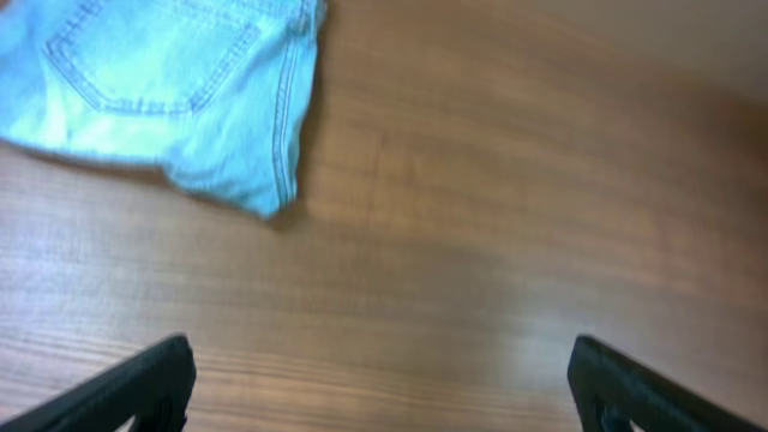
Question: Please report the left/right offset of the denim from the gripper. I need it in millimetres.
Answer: left 182 mm

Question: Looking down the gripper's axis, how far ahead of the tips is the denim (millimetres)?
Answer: 252 mm

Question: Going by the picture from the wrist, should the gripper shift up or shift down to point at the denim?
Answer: up

